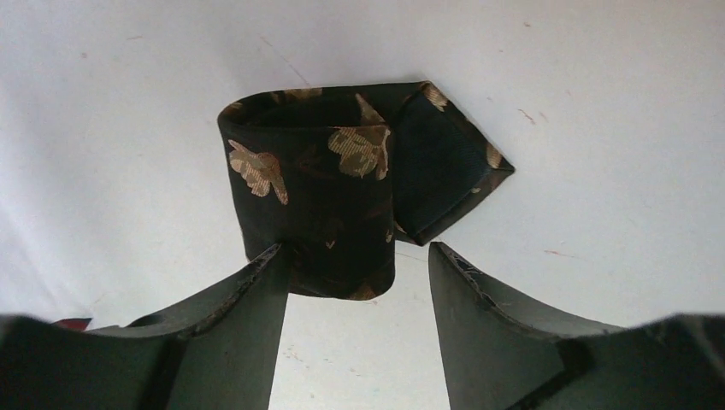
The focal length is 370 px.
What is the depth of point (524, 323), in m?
0.069
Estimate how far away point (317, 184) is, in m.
0.130
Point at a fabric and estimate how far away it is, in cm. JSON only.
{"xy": [363, 162], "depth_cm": 12.9}
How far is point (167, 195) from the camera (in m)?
0.261
